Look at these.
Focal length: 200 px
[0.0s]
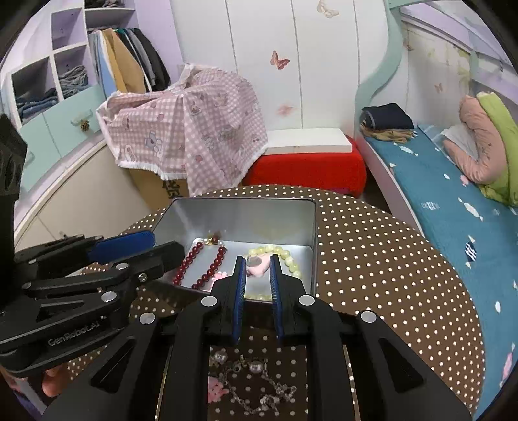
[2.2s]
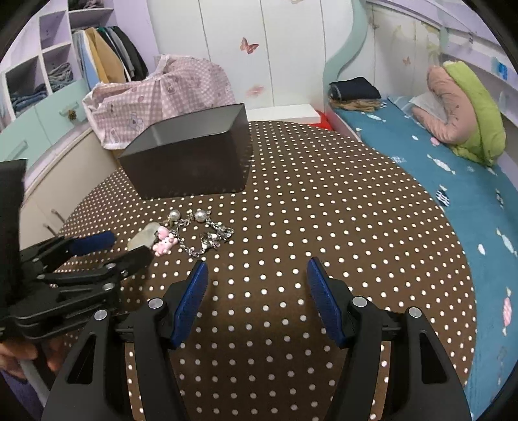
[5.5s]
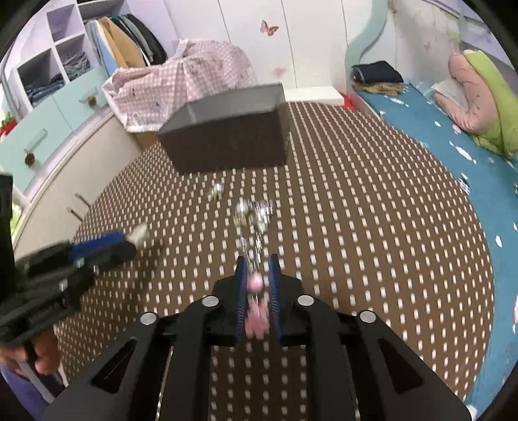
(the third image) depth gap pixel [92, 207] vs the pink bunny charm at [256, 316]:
16 centimetres
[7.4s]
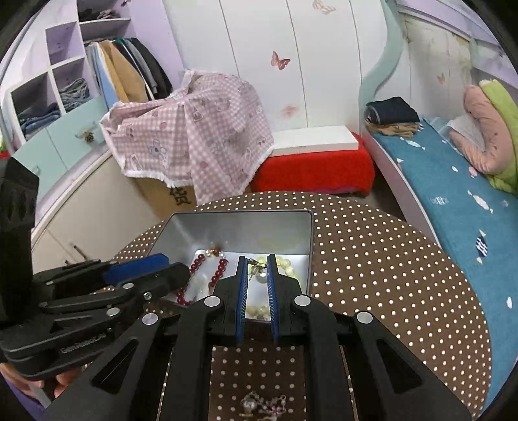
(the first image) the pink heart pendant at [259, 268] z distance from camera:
18 centimetres
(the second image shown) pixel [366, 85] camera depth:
95 centimetres
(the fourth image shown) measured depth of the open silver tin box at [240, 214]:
18 centimetres
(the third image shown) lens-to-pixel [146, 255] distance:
18 centimetres
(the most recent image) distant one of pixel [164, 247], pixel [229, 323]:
pixel [164, 247]
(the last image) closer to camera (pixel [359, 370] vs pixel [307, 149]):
pixel [359, 370]
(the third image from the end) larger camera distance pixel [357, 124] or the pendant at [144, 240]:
pixel [357, 124]
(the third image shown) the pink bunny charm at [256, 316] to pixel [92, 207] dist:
36 centimetres
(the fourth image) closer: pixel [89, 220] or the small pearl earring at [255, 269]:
the small pearl earring at [255, 269]
